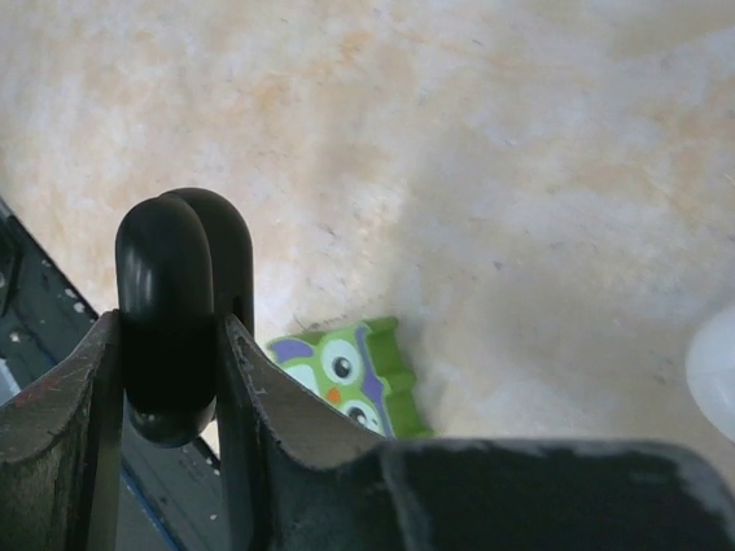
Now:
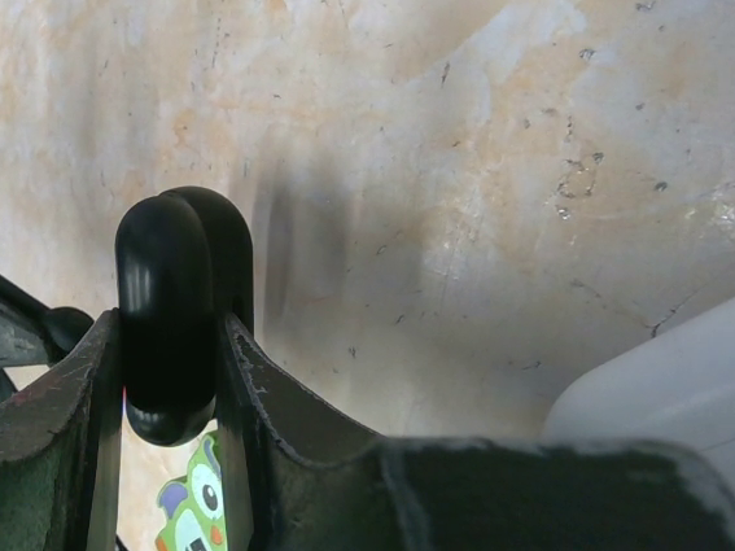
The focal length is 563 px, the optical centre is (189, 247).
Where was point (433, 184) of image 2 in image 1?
[624, 146]
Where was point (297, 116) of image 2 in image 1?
[495, 64]
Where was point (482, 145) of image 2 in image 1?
[684, 124]
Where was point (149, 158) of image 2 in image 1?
[298, 68]
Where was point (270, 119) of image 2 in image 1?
[462, 61]
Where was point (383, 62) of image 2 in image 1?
[604, 38]
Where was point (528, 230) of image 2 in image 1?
[705, 194]
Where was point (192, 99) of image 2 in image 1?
[370, 23]
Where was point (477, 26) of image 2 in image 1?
[714, 27]
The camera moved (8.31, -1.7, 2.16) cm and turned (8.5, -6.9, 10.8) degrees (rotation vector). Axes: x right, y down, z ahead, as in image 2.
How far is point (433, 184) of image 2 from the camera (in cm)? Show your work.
In image 1: (624, 146)
Lens distortion: too large to triangulate
Depth by eye ≈ 12.6 cm
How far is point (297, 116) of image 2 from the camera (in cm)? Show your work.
In image 1: (495, 64)
Lens distortion: small
Without the rotation = (495, 64) rotated by (-8.5, 6.9, -10.8) degrees = (538, 82)
Shift in x = 538 - 297 = 241 px
Pixels from centre = 538 - 189 = 349 px
Depth = (focal length · move right - pixels from centre · move ahead) / shift = (563 · 8.31 - 349 · 2.16) / 241 = (4678.53 - 753.84) / 241 = 3924.69 / 241 = 16.3 cm
